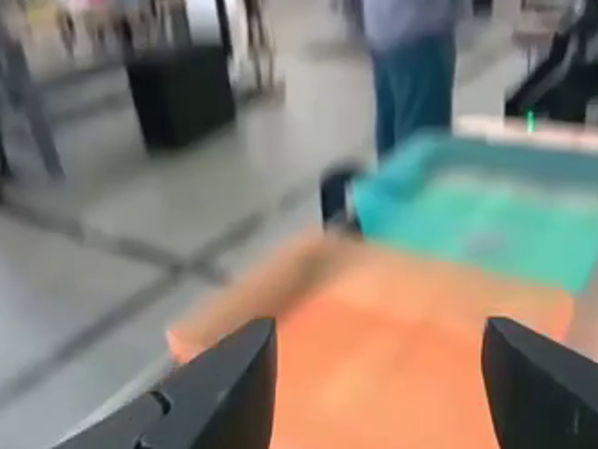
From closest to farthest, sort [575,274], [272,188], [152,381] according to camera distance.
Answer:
[152,381], [575,274], [272,188]

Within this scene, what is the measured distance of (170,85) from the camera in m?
3.309

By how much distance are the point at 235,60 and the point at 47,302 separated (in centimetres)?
253.7

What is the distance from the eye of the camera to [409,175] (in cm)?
70.2

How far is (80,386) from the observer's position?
177.1cm

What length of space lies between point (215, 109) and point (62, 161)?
95.9 centimetres

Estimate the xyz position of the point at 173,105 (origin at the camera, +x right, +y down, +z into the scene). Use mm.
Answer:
(-695, -664, 3345)

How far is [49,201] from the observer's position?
3112 mm

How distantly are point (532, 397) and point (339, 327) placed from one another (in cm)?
43.1

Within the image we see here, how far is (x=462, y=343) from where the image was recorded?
469 millimetres

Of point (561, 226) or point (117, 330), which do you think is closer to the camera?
point (561, 226)

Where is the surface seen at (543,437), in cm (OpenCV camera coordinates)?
(3.5, 3.0, 7.9)

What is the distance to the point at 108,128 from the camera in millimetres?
4040

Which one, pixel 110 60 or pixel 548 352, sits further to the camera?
pixel 110 60

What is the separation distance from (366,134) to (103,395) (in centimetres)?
215.4

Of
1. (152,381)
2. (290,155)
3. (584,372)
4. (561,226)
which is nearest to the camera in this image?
(584,372)

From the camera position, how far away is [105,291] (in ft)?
7.354

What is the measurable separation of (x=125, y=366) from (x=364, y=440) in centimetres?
157.2

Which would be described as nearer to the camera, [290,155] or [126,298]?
[126,298]

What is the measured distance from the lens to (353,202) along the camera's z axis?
2.214ft

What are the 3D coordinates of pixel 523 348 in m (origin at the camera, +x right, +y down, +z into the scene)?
(0.035, 0.019, 0.087)

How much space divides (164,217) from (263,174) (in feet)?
1.897

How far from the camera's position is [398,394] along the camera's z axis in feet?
1.411
